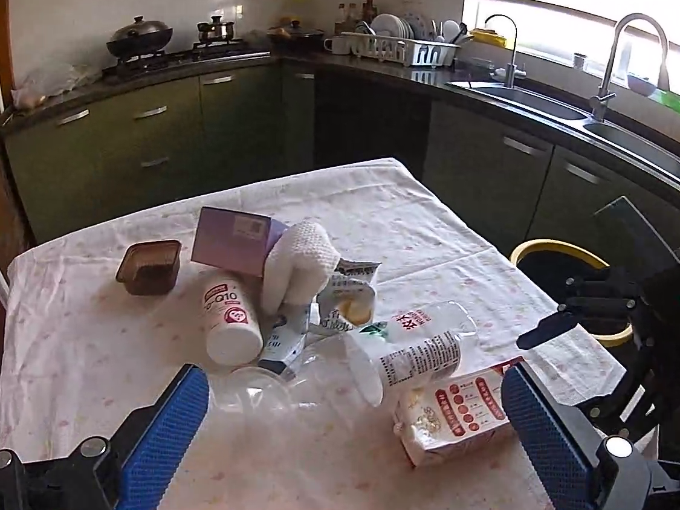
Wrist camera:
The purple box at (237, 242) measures 5.4 centimeters across.
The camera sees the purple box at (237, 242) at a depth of 32.3 centimeters.
